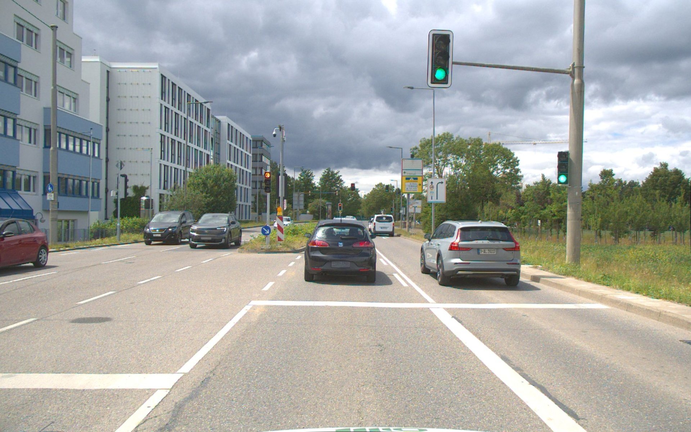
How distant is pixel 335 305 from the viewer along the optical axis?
10198 mm

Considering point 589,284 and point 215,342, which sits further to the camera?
point 589,284

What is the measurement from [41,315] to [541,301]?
859 cm

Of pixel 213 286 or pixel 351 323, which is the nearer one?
pixel 351 323

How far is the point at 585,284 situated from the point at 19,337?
1075 cm

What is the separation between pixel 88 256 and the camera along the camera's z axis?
2251cm

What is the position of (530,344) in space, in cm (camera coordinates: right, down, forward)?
(223, 156, 722)

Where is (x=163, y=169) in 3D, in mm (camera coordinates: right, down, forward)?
(-23350, -5152, 72193)

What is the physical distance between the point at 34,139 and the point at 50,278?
3739 centimetres

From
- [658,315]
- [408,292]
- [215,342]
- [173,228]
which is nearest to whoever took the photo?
[215,342]

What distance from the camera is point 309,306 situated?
9.97 meters

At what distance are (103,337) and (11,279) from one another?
8737 mm

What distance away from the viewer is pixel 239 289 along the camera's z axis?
12140 mm

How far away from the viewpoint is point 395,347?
23.0 ft

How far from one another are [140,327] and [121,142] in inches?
2688

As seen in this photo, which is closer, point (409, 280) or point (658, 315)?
point (658, 315)

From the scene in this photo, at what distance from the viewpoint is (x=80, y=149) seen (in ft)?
173

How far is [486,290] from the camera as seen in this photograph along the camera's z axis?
12.6 m

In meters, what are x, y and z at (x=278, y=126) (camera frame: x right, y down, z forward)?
(-4.02, -4.55, 32.30)

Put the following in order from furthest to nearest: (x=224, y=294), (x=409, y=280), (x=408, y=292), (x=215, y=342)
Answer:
1. (x=409, y=280)
2. (x=408, y=292)
3. (x=224, y=294)
4. (x=215, y=342)

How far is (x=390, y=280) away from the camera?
14445 millimetres

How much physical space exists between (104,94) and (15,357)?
229 ft

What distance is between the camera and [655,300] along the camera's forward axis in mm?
10222
